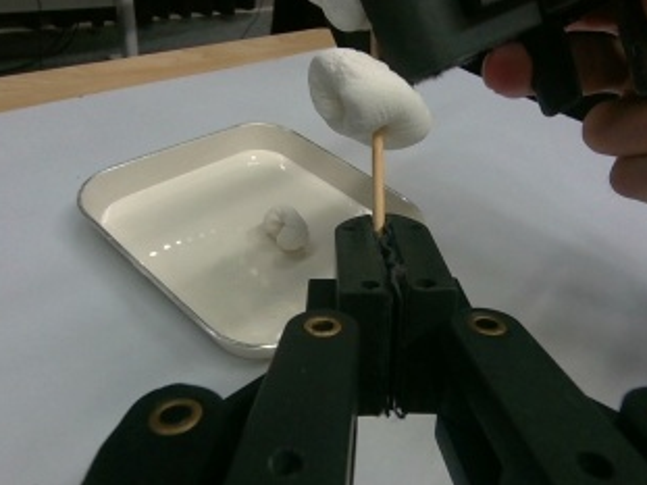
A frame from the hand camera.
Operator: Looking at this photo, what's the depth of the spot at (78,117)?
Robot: About 32.2 cm
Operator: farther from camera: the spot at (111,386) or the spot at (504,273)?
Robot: The spot at (504,273)
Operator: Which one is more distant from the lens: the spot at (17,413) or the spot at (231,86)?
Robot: The spot at (231,86)
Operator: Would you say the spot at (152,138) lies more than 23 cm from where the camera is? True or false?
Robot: True
